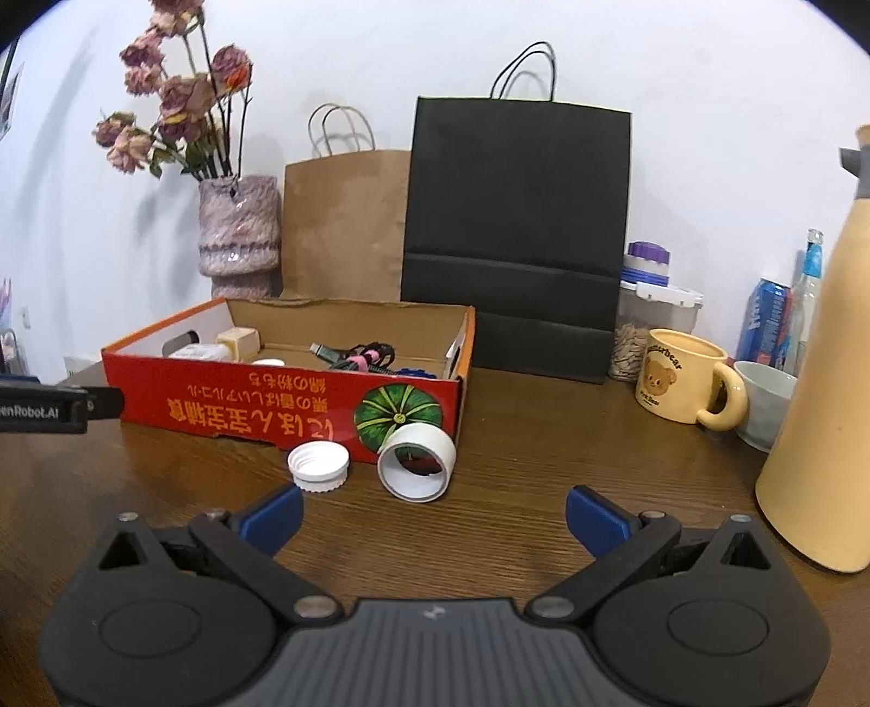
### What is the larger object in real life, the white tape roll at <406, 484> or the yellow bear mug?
The yellow bear mug.

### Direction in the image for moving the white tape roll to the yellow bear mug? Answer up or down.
Up.

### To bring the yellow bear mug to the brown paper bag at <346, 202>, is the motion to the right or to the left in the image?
Left.

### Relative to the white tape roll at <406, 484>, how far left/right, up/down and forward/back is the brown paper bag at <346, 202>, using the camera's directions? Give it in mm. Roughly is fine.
Left 104 mm, up 316 mm, forward 241 mm.

